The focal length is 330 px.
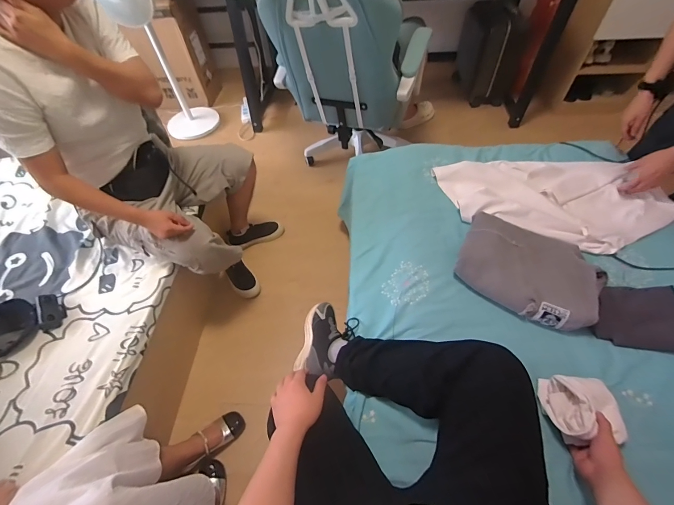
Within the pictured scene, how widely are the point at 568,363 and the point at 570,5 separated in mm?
2155

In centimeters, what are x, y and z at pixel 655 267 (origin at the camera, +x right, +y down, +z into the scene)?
(97.9, 4.7, 100.2)

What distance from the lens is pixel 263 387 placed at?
122.0 centimetres

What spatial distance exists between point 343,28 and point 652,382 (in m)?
1.38

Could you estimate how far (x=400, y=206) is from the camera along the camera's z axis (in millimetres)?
1181

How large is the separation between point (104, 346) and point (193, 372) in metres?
0.40

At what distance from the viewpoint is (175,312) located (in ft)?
4.16

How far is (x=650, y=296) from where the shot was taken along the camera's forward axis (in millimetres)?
889

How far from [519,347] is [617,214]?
2.383ft

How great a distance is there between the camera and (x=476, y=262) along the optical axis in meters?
0.92

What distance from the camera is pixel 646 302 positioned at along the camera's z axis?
0.88 m

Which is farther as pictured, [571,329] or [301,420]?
[571,329]

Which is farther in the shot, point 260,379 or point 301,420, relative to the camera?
point 260,379

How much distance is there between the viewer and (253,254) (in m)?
1.56

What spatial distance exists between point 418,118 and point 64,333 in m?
2.33

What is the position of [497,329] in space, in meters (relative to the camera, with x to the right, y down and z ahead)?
(0.424, 0.204, 0.859)

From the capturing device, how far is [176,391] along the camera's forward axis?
1.19 metres

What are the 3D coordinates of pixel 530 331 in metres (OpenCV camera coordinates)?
(0.503, 0.206, 0.849)

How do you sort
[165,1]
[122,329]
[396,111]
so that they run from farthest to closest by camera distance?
[165,1]
[396,111]
[122,329]

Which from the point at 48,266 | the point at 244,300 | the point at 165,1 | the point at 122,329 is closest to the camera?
the point at 122,329

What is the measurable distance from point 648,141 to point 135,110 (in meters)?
1.86

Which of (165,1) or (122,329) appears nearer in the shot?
(122,329)

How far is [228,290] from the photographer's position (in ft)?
4.72
